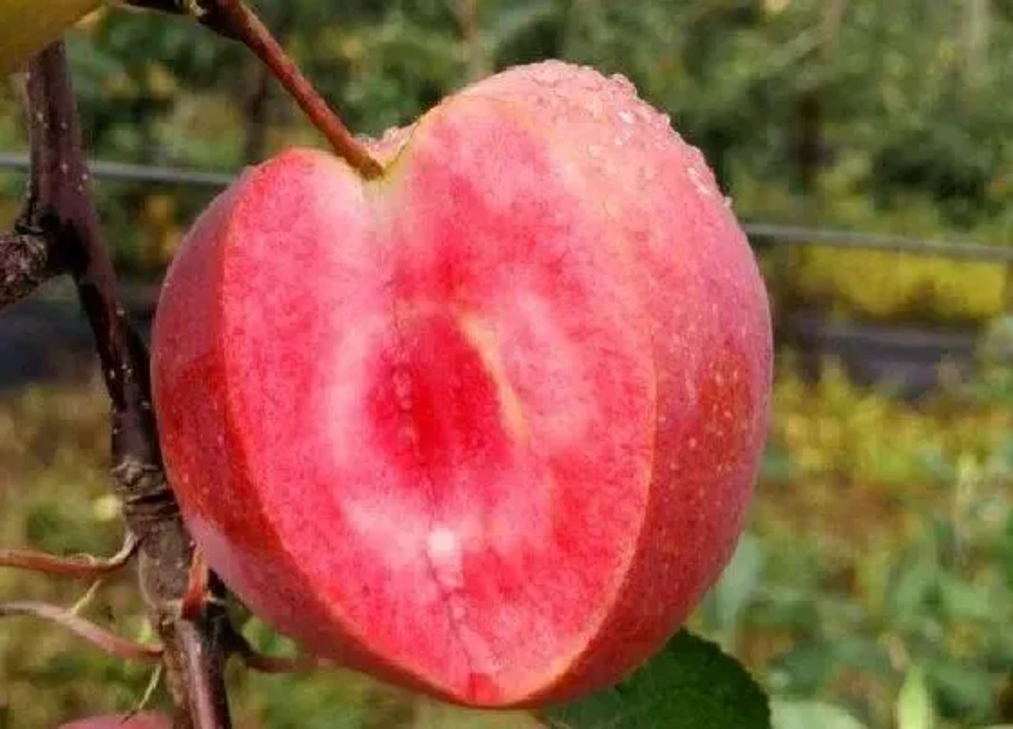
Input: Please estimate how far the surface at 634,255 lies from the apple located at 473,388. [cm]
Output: 3.1 centimeters
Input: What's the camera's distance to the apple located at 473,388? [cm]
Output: 34.8 centimeters
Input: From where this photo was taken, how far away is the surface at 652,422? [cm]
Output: 32.6 centimeters
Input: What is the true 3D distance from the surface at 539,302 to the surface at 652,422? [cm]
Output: 2.2 centimeters
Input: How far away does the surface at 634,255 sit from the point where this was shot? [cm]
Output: 33.1 centimeters
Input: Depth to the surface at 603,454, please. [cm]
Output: 33.1 centimeters
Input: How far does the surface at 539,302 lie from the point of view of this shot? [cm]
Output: 33.7 centimeters
